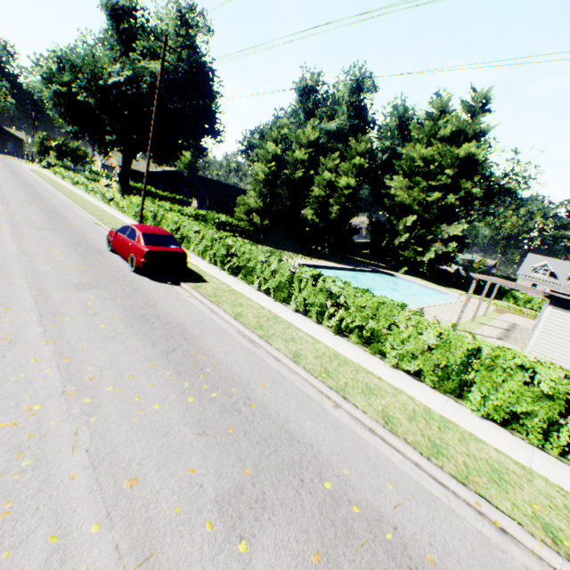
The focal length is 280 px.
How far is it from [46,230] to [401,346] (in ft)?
53.7

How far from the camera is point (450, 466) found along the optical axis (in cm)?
510

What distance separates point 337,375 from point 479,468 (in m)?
3.18

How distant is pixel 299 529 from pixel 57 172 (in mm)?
61234

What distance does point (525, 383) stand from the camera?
718 centimetres

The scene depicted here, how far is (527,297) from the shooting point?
38.3m

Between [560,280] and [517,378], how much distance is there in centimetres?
6195

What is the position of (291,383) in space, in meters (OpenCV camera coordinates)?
(0.15, 2.26, 6.54)

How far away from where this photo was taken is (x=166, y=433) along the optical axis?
4.33 m

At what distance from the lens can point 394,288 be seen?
3700 cm

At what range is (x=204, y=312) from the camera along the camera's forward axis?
30.1 feet

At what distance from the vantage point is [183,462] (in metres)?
3.94

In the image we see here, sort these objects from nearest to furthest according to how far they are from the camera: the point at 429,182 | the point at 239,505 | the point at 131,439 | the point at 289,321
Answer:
the point at 239,505
the point at 131,439
the point at 289,321
the point at 429,182

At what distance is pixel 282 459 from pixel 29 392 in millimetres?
4043

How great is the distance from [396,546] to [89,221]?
71.7 feet

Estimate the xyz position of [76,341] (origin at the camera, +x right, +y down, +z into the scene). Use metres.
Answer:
(-4.34, 1.18, 5.93)

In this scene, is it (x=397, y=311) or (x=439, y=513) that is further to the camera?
(x=397, y=311)

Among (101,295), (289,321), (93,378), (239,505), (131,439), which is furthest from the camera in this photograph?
(289,321)

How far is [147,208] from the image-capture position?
68.8 feet

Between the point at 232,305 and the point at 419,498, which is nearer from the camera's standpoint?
the point at 419,498

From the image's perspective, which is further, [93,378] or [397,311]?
[397,311]

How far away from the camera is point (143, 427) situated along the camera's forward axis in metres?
4.32

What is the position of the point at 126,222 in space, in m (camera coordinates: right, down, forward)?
(-11.83, -4.70, 21.33)
